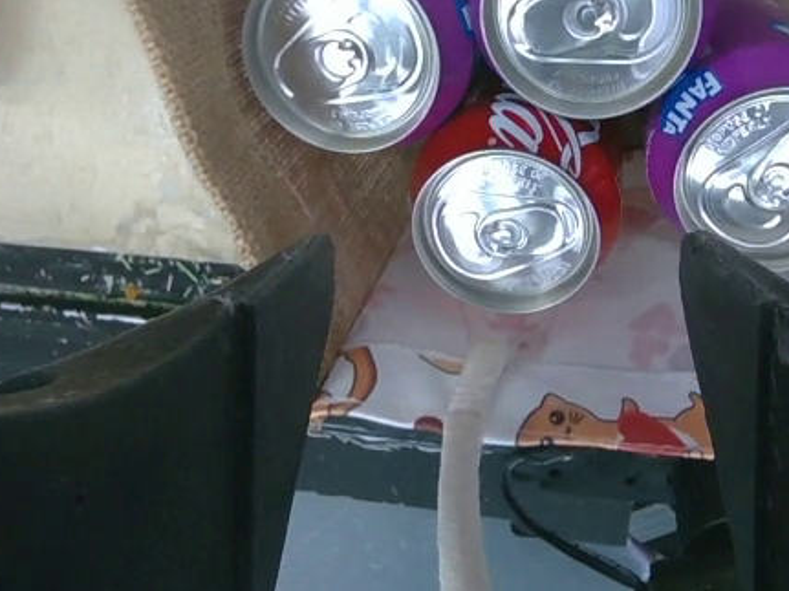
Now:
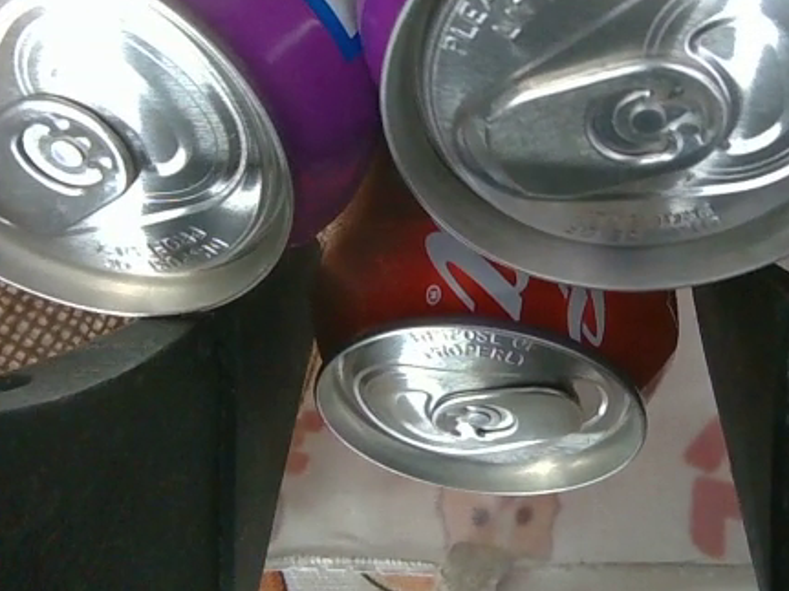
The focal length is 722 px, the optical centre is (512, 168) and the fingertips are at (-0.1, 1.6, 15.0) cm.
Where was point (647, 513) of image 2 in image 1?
[605, 344]
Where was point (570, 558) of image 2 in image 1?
[552, 361]
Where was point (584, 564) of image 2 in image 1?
[561, 363]
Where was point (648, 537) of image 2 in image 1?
[603, 355]
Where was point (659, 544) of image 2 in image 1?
[609, 358]
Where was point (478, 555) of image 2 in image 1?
[493, 352]
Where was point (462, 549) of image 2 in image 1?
[482, 348]
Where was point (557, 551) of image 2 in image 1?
[545, 357]
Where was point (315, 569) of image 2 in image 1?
[390, 348]
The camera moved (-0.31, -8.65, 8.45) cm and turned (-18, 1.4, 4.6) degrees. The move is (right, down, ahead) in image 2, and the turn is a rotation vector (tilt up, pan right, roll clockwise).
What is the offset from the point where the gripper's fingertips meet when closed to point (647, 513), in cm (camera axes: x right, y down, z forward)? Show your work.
Match in image 1: (605, 344)
Lens distortion: small
Without the rotation = (605, 344) rotated by (18, -1.4, -4.6) degrees = (589, 107)
Shift in y = 107 - 513 = -406 px
Pixels from centre = 107 - 168 = -61 px
Depth = (focal length * move down - pixels from centre * move ahead) / shift = (722 * (-8.65) - (-61) * 8.45) / (-406) = (-6245.3 - (-515.45)) / (-406) = -5729.85 / (-406) = 14.1 cm
Right of the camera = (x - centre x) * depth / focal length = (647 - 512) * 14.1 / 722 = 2.6 cm
Down from the camera = (y - centre y) * depth / focal length = (513 - 168) * 14.1 / 722 = 6.7 cm
Offset = (right, down, depth) - fingertips = (2.6, 6.7, 14.1) - (-0.1, 1.6, 15.0) = (2.7, 5.1, -0.9) cm
Would the fingertips close on that exact spot? no
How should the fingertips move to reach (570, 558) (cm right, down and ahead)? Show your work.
Match in image 1: (552, 361)
Lens distortion: small
Without the rotation = (552, 361) rotated by (18, -1.4, -4.6) degrees = (539, 127)
Shift in y = 127 - 558 = -431 px
Pixels from centre = 127 - 168 = -41 px
Depth = (focal length * move down - pixels from centre * move ahead) / shift = (722 * (-8.65) - (-41) * 8.45) / (-431) = (-6245.3 - (-346.45)) / (-431) = -5898.85 / (-431) = 13.7 cm
Right of the camera = (x - centre x) * depth / focal length = (570 - 512) * 13.7 / 722 = 1.1 cm
Down from the camera = (y - centre y) * depth / focal length = (558 - 168) * 13.7 / 722 = 7.4 cm
Offset = (right, down, depth) - fingertips = (1.1, 7.4, 13.7) - (-0.1, 1.6, 15.0) = (1.2, 5.8, -1.3) cm
Would the fingertips close on that exact spot? no
